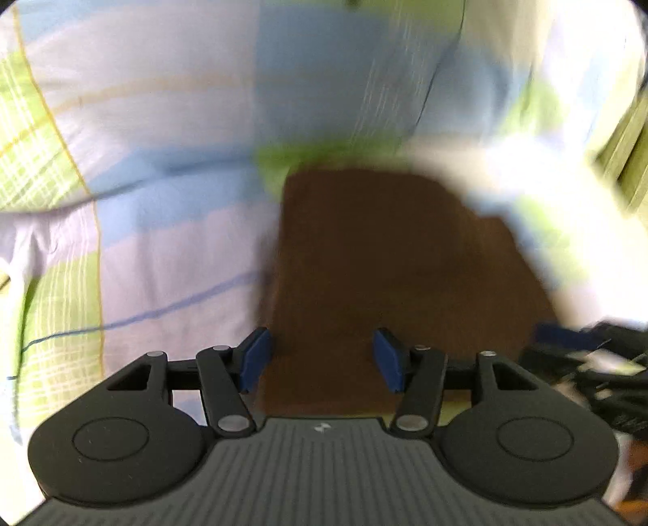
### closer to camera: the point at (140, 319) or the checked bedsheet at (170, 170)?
The point at (140, 319) is the nearer one.

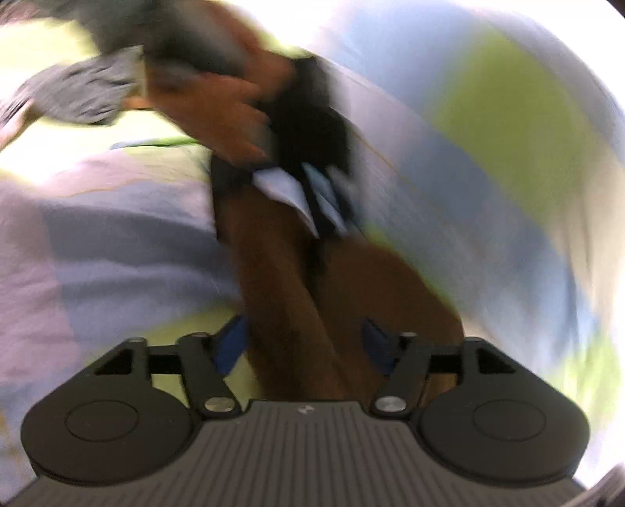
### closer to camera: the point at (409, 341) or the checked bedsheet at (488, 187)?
The point at (409, 341) is the nearer one.

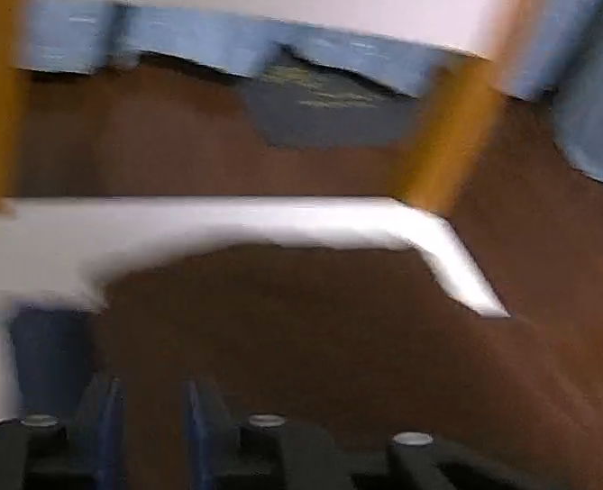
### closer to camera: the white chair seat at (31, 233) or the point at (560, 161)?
The white chair seat at (31, 233) is the nearer one.

